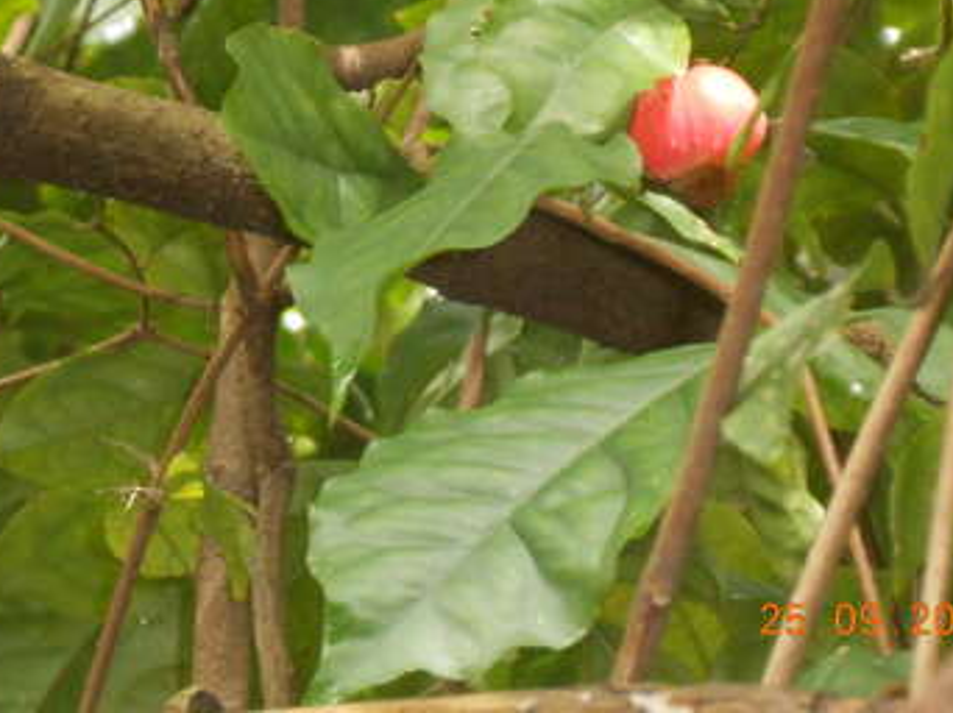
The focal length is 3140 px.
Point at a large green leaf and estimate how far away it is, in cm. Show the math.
Location: (511, 511)
Endpoints: (316, 683), (845, 288)
Size in the image = √((845 - 316)² + (683 - 288)²) = 660 px
True size ≈ 16.6 cm
Distance from the camera = focal length · true size / size in the image = 3140 · 16.6 / 660 = 79.0 cm
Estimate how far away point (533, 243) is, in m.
0.97
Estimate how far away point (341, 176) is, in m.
0.95
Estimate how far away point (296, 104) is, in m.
0.94
